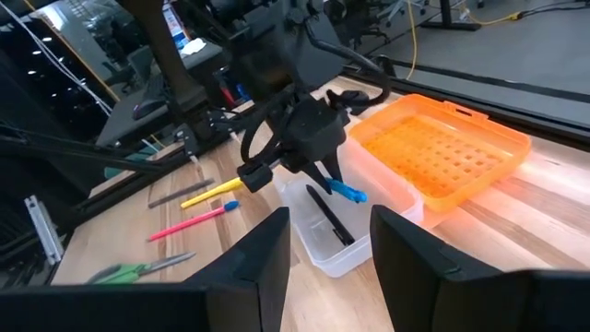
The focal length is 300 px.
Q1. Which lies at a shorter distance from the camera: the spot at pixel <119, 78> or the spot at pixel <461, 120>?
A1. The spot at pixel <461, 120>

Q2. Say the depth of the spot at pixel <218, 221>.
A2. 0.472 m

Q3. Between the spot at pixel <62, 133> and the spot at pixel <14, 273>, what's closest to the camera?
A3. The spot at pixel <14, 273>

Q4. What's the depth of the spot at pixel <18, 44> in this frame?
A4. 2.497 m

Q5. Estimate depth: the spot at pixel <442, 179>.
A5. 0.355 m

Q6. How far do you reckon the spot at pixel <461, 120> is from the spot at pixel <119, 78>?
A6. 3.530 m

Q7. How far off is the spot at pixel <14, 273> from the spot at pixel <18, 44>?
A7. 2.844 m

